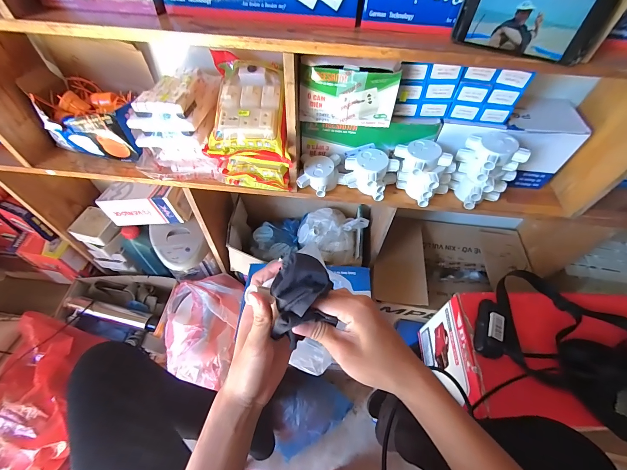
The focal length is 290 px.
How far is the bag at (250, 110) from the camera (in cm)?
55.8
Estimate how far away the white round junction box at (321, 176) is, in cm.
62.5
